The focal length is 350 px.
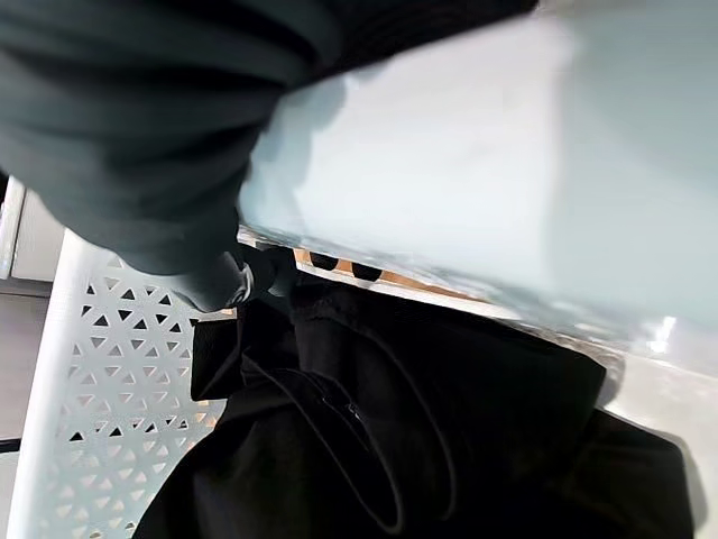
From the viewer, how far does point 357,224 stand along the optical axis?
0.205 ft

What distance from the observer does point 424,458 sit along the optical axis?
0.109 m

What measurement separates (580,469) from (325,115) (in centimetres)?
16.2

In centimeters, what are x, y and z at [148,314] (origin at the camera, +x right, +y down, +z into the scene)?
(-10.0, 1.5, 18.4)

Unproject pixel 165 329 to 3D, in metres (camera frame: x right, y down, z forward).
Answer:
(-0.095, 0.023, 0.191)

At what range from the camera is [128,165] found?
0.048m

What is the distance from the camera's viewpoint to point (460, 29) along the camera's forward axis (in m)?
0.046

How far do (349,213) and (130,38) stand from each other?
37 mm

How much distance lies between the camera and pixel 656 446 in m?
0.133

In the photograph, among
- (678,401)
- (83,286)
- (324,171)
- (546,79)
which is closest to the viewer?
(546,79)

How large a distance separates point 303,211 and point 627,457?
0.529ft

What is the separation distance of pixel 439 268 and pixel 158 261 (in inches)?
2.03

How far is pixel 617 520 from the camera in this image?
13.4 cm

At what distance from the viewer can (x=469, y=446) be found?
0.113 m

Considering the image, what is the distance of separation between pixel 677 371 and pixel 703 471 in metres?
0.034

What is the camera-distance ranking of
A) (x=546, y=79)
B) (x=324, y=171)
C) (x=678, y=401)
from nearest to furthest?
(x=546, y=79), (x=324, y=171), (x=678, y=401)

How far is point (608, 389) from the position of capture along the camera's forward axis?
0.454 ft

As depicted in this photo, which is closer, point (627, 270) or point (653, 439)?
point (627, 270)

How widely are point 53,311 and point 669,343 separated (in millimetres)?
205

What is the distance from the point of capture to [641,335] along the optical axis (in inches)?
2.12

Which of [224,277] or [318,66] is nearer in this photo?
[318,66]

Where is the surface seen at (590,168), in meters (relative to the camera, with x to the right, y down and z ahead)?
(0.029, -0.014, 0.042)

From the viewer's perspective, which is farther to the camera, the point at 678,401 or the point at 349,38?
the point at 678,401
